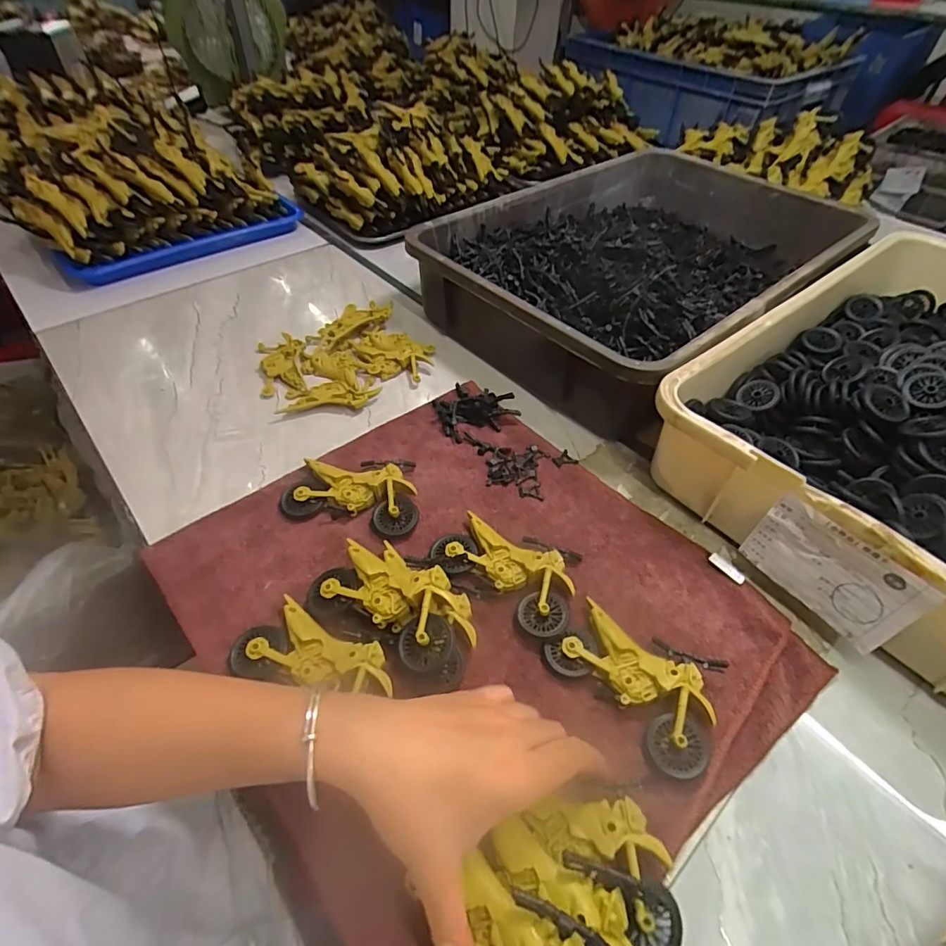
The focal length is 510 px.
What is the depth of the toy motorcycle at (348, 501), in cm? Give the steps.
Edges: (282, 494), (417, 521)
Real span ~ 12.0 cm
Apparent span = sqrt((417 - 282)**2 + (521 - 494)**2) = 138 px
Depth = focal length * real span / apparent span = 510 * 12.0 / 138 = 44.3 cm
